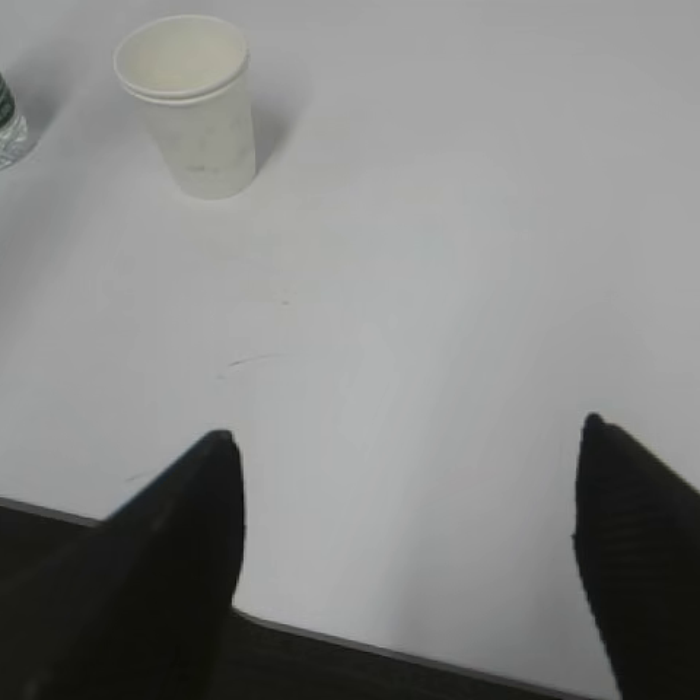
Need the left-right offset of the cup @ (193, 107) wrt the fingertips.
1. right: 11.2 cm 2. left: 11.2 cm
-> 2
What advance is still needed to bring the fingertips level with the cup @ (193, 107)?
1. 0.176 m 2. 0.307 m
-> 2
